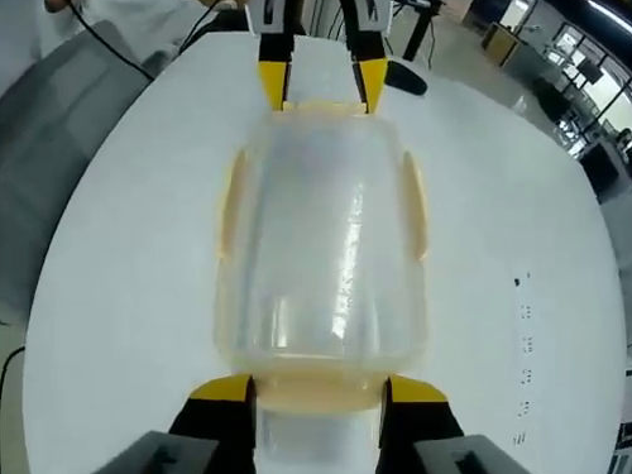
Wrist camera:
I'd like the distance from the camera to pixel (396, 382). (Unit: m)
0.094 m
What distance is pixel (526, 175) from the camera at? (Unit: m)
0.385 m
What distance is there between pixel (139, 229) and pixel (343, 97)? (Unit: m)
0.332 m
